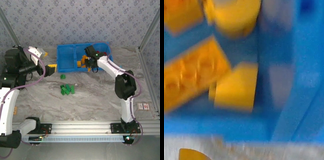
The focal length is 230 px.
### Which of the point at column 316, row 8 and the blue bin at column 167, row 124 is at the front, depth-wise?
point at column 316, row 8

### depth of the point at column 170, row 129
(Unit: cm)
14.1

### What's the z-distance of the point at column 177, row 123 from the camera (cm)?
14.0

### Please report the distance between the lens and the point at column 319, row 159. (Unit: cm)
20.1

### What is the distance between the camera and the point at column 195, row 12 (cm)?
18.1

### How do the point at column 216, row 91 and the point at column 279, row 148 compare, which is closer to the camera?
point at column 216, row 91

